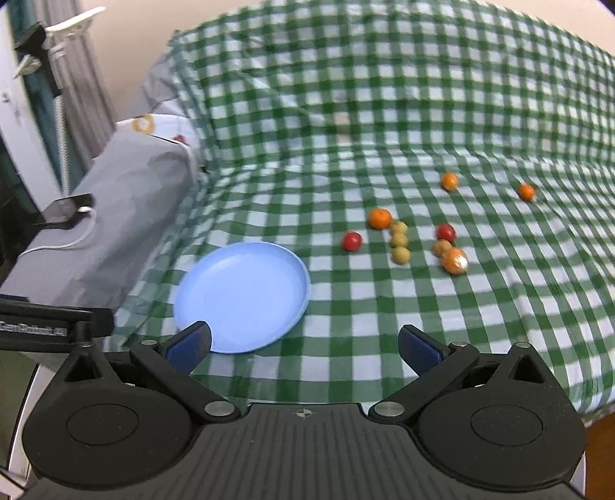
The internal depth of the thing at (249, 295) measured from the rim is 2 cm.
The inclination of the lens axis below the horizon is 45 degrees.
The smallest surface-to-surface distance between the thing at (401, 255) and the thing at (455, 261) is 5 cm.
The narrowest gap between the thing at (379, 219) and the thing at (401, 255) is 6 cm.
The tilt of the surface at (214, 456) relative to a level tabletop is 38 degrees.
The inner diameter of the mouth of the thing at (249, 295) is 19 cm.
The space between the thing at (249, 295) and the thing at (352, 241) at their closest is 8 cm.
